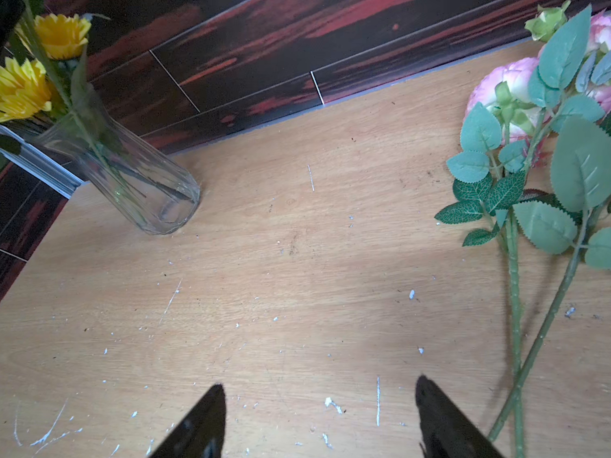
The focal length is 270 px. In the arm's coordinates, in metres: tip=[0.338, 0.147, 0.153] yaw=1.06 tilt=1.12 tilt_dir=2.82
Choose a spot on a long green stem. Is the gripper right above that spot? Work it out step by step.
Long green stem: pixel (514, 394)
Spot straight below the gripper: (385, 425)
Gap right in the image ~ 0.090 m
Gap up in the image ~ 0.015 m
Image right, in the arm's axes = (cos(yaw), sin(yaw)) = (cos(1.06), sin(1.06)) = (0.489, 0.872)
Image up, in the arm's axes = (-sin(yaw), cos(yaw)) = (-0.872, 0.489)
Move = gap right * image right + gap up * image up = 0.090 * (0.489, 0.872) + 0.015 * (-0.872, 0.489) = (0.031, 0.086) m
Target = tip + move = (0.338, 0.147) + (0.031, 0.086) = (0.369, 0.233) m
Distance to move = sqrt(0.031**2 + 0.086**2) = 0.091 m
Lined up (within 0.02 m)? 0.091 >= 0.02, so no
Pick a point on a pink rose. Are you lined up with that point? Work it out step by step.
Pink rose: pixel (514, 73)
Spot straight below the gripper: (385, 425)
Gap right in the image ~ 0.169 m
Gap up in the image ~ 0.262 m
Image right, in the arm's axes = (cos(yaw), sin(yaw)) = (cos(1.06), sin(1.06)) = (0.489, 0.872)
Image up, in the arm's axes = (-sin(yaw), cos(yaw)) = (-0.872, 0.489)
Move = gap right * image right + gap up * image up = 0.169 * (0.489, 0.872) + 0.262 * (-0.872, 0.489) = (-0.146, 0.275) m
Target = tip + move = (0.338, 0.147) + (-0.146, 0.275) = (0.192, 0.422) m
Distance to move = sqrt((-0.146)**2 + 0.275**2) = 0.311 m
Lined up (within 0.02 m)? 0.311 >= 0.02, so no
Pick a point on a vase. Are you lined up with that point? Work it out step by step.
Vase: pixel (143, 183)
Spot straight below the gripper: (385, 425)
Gap right in the image ~ -0.277 m
Gap up in the image ~ 0.260 m
Image right, in the arm's axes = (cos(yaw), sin(yaw)) = (cos(1.06), sin(1.06)) = (0.489, 0.872)
Image up, in the arm's axes = (-sin(yaw), cos(yaw)) = (-0.872, 0.489)
Move = gap right * image right + gap up * image up = -0.277 * (0.489, 0.872) + 0.260 * (-0.872, 0.489) = (-0.362, -0.114) m
Target = tip + move = (0.338, 0.147) + (-0.362, -0.114) = (-0.024, 0.033) m
Distance to move = sqrt((-0.362)**2 + (-0.114)**2) = 0.380 m
Lined up (within 0.02 m)? 0.380 >= 0.02, so no
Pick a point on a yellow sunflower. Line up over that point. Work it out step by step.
Yellow sunflower: pixel (18, 93)
Spot straight below the gripper: (385, 425)
Gap right in the image ~ -0.289 m
Gap up in the image ~ 0.250 m
Image right, in the arm's axes = (cos(yaw), sin(yaw)) = (cos(1.06), sin(1.06)) = (0.489, 0.872)
Image up, in the arm's axes = (-sin(yaw), cos(yaw)) = (-0.872, 0.489)
Move = gap right * image right + gap up * image up = -0.289 * (0.489, 0.872) + 0.250 * (-0.872, 0.489) = (-0.359, -0.130) m
Target = tip + move = (0.338, 0.147) + (-0.359, -0.130) = (-0.021, 0.017) m
Distance to move = sqrt((-0.359)**2 + (-0.130)**2) = 0.382 m
Lined up already (within 0.02 m)? 0.382 >= 0.02, so no
